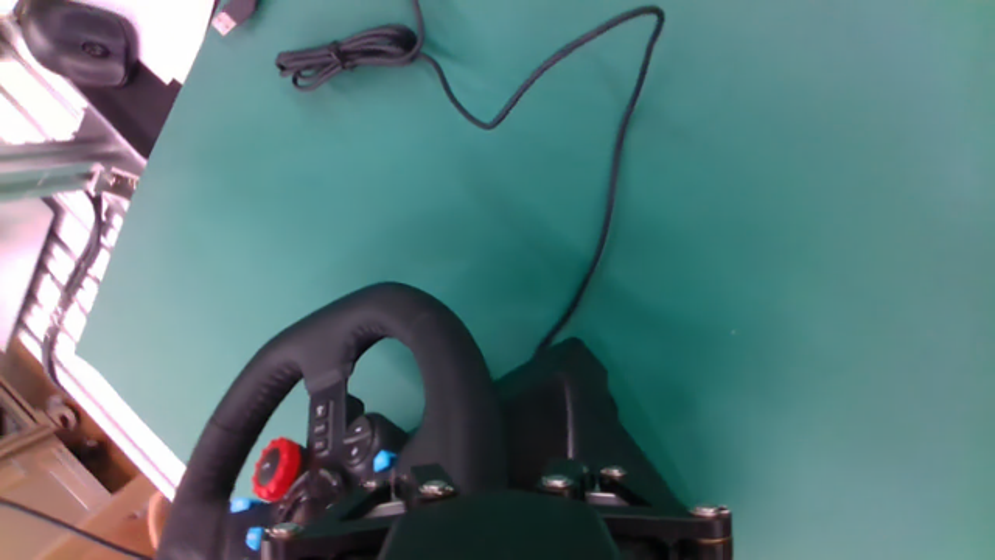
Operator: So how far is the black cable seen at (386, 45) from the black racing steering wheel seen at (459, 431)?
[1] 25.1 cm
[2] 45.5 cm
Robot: 1
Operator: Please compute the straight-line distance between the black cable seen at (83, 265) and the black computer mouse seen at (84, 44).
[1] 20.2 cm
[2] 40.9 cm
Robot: 1
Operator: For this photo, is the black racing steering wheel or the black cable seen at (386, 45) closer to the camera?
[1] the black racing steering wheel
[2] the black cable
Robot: 1
